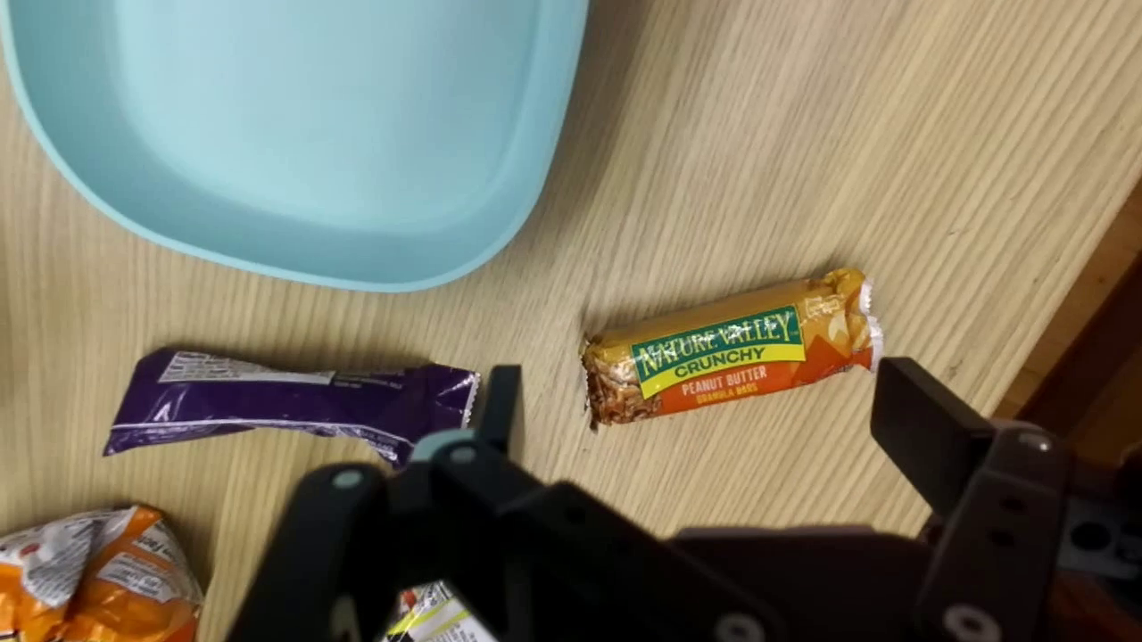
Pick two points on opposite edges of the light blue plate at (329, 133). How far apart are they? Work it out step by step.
True span ≈ 17.7 cm
Opposite edges: (43, 146), (556, 146)
Span in the image = 556 - 43 = 513 px
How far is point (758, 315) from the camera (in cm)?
25.5
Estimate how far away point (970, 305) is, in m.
0.279
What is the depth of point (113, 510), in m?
0.314
